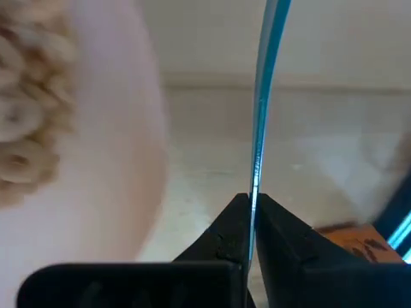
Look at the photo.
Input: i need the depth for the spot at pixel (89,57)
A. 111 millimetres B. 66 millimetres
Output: A
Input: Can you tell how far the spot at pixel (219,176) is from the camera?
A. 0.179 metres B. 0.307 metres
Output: A
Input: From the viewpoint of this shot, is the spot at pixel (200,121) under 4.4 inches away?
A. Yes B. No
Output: B
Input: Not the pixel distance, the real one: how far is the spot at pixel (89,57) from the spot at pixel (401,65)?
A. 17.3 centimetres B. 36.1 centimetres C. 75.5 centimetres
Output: A
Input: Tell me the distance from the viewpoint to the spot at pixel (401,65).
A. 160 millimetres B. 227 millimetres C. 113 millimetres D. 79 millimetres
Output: A
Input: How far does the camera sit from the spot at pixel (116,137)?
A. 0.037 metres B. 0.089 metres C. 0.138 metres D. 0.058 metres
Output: C
